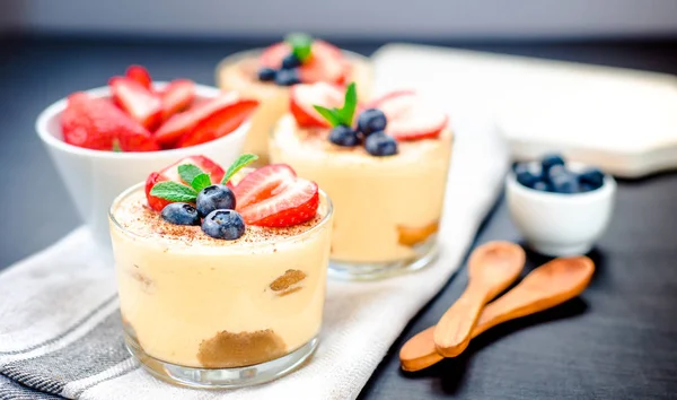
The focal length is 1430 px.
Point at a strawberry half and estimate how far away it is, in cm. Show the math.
Location: (192, 118)
Edges: (156, 139), (236, 93)
Apparent size = sqrt((236 - 156)**2 + (139 - 93)**2) = 92 px
True size ~ 4.2 cm
Depth = focal length * true size / apparent size = 1430 * 4.2 / 92 = 65.3 cm
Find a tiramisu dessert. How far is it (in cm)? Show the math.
Location: (221, 270)
Edges: (208, 385), (235, 162)
Apparent size = sqrt((235 - 208)**2 + (385 - 162)**2) = 225 px
True size ~ 8.7 cm
Depth = focal length * true size / apparent size = 1430 * 8.7 / 225 = 55.3 cm
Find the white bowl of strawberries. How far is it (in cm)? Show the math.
Location: (135, 136)
Edges: (54, 161), (257, 102)
Apparent size = sqrt((257 - 54)**2 + (161 - 102)**2) = 211 px
True size ~ 9.6 cm
Depth = focal length * true size / apparent size = 1430 * 9.6 / 211 = 65.1 cm
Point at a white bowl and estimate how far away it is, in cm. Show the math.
Location: (119, 166)
Edges: (60, 173), (243, 139)
Apparent size = sqrt((243 - 60)**2 + (173 - 139)**2) = 186 px
True size ~ 8.3 cm
Depth = focal length * true size / apparent size = 1430 * 8.3 / 186 = 63.8 cm
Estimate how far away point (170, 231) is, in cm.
54.6
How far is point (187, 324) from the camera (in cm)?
54.7
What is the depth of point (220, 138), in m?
0.652
